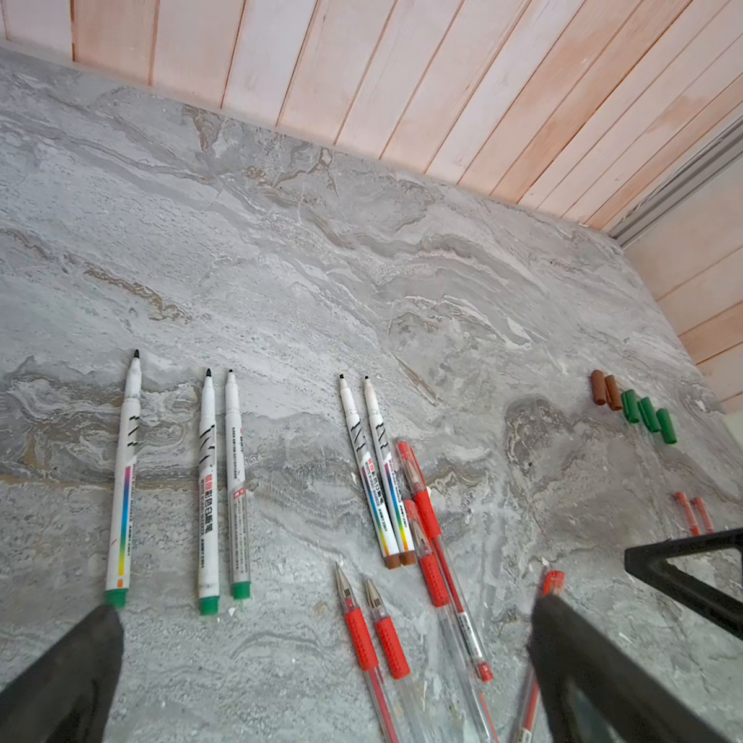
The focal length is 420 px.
(1) Align with the slanted red pen at pixel (414, 475): left or right?
Solution: right
(2) How far back from the lens is the slanted red pen at pixel (414, 475) (metres)?
Solution: roughly 0.301 m
